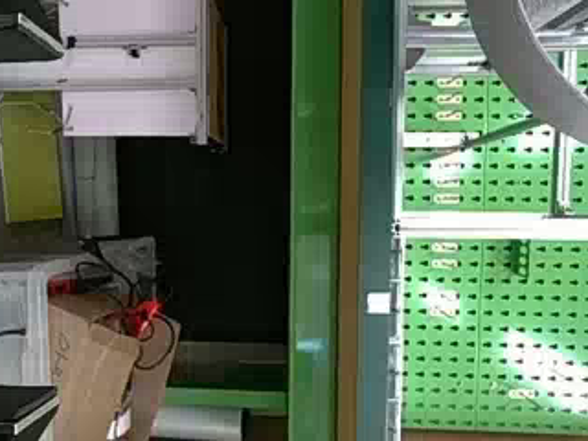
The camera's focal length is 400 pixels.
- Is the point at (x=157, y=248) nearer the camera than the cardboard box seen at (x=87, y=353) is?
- No.
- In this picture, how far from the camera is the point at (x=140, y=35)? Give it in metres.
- 0.853 m.
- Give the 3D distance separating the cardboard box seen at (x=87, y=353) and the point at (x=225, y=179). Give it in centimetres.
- 71.6 cm.
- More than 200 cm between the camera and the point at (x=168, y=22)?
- No.
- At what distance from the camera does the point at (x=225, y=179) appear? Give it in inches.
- 49.9 in.
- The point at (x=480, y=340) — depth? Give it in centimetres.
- 125.6 cm.
